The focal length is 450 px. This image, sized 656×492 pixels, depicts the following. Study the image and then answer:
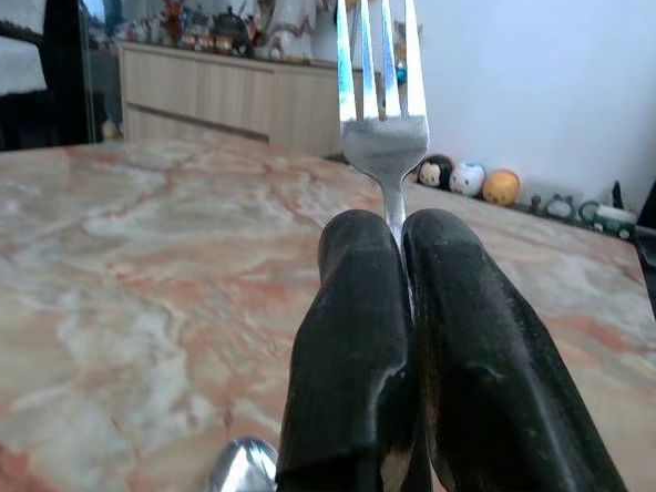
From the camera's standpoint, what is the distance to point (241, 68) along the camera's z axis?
1125mm

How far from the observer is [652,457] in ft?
0.958

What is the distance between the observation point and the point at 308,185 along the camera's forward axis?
75.3 cm

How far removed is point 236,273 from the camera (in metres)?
0.439

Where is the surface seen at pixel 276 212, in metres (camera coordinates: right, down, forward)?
(-0.070, -0.047, 0.609)

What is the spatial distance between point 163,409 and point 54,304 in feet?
0.508

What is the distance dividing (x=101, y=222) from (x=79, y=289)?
0.154 metres

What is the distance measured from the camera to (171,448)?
0.248 metres

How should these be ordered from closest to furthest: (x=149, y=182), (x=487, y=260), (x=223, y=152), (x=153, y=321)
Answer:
1. (x=487, y=260)
2. (x=153, y=321)
3. (x=149, y=182)
4. (x=223, y=152)

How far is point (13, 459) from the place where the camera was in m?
0.232

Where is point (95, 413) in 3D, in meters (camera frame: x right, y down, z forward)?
(-0.136, 0.098, 0.263)

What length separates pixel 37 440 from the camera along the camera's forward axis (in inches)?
9.59

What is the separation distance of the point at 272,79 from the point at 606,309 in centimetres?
89.3

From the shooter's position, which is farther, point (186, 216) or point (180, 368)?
point (186, 216)

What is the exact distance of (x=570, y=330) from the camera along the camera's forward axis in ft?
1.398

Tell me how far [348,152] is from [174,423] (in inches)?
8.56

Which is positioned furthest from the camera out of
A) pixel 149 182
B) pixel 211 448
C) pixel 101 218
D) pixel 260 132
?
pixel 260 132

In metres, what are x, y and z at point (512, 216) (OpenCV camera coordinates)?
(0.318, -0.051, 0.755)

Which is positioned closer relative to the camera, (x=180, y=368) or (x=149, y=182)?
(x=180, y=368)

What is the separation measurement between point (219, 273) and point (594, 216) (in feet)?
4.030

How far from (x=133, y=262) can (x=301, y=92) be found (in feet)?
2.828

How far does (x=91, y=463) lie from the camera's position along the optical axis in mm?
234

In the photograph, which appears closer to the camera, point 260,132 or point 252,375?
point 252,375
